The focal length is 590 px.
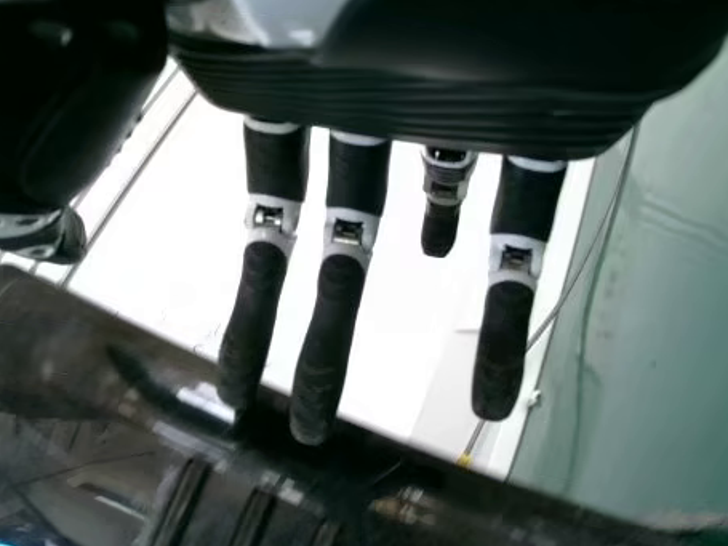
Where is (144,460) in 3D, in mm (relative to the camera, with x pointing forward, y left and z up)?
(136, 55, -47)

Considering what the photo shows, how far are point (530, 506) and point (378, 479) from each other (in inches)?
1.49

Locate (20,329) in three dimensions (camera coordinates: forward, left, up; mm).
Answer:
(146, 96, -16)

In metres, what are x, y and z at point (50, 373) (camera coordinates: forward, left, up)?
(0.143, 0.084, -0.027)

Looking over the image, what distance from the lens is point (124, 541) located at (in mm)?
129

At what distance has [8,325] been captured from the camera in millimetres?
146

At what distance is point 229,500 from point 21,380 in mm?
66

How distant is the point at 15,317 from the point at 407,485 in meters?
0.115

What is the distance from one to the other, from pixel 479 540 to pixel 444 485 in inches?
0.62

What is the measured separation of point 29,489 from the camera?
0.132 metres

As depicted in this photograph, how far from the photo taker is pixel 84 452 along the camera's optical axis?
13.6 cm

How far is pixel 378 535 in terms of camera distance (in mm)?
130

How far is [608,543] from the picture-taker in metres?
0.128

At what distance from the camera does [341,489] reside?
13.4cm

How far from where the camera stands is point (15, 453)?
0.444 feet

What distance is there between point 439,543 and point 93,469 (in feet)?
0.287

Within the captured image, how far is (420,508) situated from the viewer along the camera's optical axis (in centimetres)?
13.2
